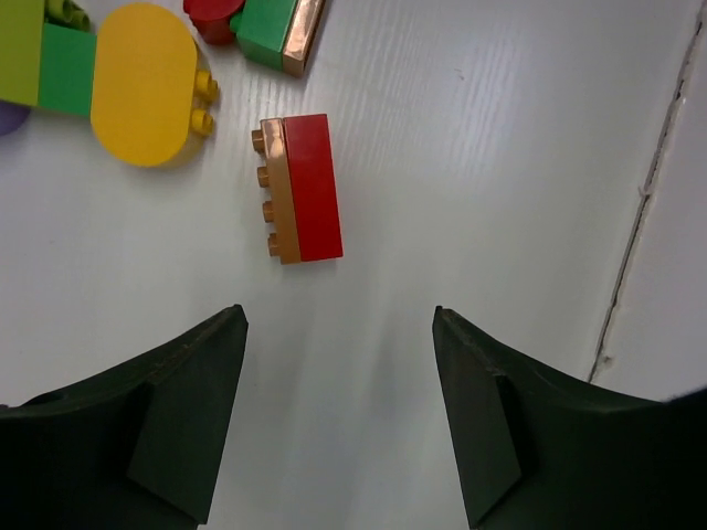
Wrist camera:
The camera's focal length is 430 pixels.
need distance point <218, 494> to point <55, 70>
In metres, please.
0.223
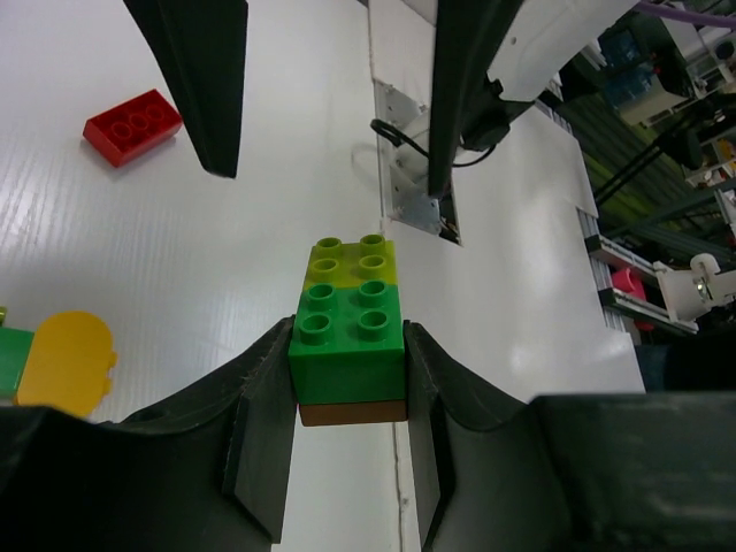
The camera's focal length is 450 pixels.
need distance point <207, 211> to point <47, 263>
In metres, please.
0.118
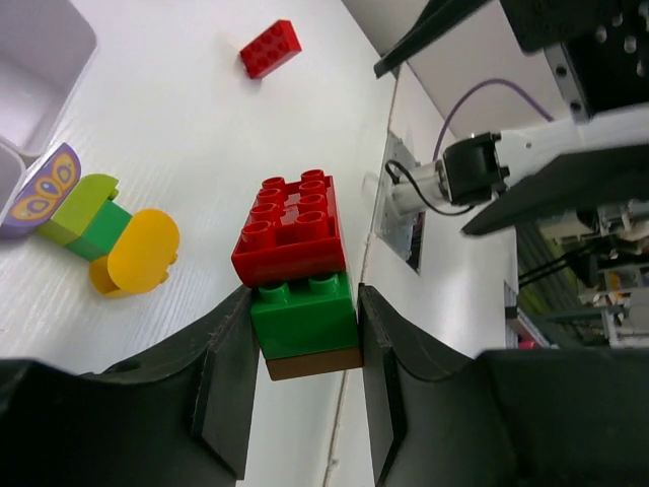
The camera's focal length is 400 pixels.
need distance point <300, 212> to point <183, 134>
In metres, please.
0.264
